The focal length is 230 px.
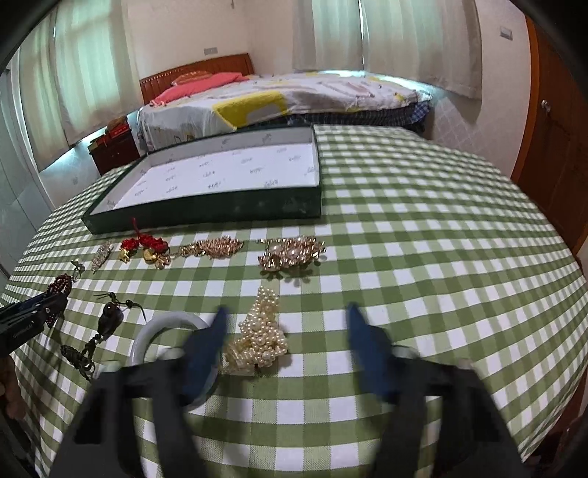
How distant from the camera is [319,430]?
9.1 centimetres

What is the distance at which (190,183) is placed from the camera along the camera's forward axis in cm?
29.2

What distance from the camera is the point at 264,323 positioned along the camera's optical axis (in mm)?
120

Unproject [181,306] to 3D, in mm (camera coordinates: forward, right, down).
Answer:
(156, -80, 41)

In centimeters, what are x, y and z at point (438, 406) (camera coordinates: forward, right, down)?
(8.4, 8.8, 8.8)

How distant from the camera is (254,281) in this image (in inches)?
6.53

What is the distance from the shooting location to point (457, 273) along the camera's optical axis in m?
0.146

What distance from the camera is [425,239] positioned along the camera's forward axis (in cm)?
17.7

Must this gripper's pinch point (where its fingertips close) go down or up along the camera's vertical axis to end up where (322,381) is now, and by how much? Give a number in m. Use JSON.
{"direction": "down", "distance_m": 0.036}

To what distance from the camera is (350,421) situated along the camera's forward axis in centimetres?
9.2

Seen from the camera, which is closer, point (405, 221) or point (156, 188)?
point (405, 221)

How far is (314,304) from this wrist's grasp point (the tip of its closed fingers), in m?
0.026

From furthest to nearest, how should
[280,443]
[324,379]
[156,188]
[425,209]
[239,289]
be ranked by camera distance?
[156,188] > [425,209] > [239,289] > [324,379] > [280,443]

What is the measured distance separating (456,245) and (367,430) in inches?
6.86

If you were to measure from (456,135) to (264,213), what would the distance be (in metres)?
1.635

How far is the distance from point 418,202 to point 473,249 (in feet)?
0.272

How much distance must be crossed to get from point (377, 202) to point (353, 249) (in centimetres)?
7.7

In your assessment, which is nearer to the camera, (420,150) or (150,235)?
(150,235)

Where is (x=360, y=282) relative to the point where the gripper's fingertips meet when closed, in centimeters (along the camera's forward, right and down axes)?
(2.6, 5.3, -1.5)

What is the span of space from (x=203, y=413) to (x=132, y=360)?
0.221 ft

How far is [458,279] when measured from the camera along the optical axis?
14.3cm

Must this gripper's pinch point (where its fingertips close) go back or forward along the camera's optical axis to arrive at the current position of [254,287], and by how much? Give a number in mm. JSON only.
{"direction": "forward", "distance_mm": 33}

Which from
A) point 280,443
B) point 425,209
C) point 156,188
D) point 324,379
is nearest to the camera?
point 280,443

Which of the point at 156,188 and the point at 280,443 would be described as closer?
the point at 280,443

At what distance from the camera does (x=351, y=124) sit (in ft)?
2.522

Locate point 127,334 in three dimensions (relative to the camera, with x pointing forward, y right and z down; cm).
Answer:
(13.8, -12.6, 6.5)

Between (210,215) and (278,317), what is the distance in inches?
4.98
